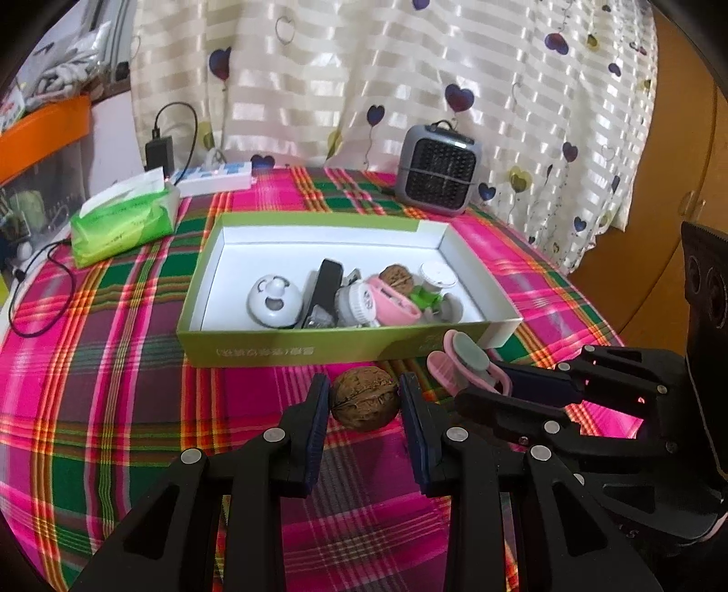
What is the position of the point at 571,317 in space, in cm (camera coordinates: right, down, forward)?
(25.6, 1.1, 27.8)

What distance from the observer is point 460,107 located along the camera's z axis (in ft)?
1.470

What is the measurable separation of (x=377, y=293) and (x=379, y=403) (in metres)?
0.103

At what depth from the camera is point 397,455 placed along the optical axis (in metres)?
0.141

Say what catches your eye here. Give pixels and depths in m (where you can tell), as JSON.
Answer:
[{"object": "green tissue pack", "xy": [123, 219]}, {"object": "plaid cloth", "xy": [114, 387]}, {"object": "green box", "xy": [291, 351], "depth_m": 0.159}, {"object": "small grey heater", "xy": [439, 171], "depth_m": 0.359}, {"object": "white round case", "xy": [274, 302], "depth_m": 0.181}, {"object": "power strip", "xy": [214, 176], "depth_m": 0.333}]

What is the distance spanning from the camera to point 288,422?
0.282ft

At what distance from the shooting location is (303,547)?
3.76 inches

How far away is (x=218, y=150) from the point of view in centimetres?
38.3

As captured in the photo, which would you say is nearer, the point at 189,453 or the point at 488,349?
the point at 189,453

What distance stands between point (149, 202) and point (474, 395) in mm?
338

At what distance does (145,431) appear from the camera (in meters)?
0.114

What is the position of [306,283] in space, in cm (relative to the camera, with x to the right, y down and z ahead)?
(-4.8, -2.1, 23.0)

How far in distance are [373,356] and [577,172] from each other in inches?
35.05

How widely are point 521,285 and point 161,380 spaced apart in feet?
1.209

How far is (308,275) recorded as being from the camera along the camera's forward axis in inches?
9.37

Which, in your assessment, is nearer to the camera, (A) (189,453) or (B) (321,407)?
(A) (189,453)

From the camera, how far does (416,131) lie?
331 millimetres

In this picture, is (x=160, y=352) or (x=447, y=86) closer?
(x=160, y=352)
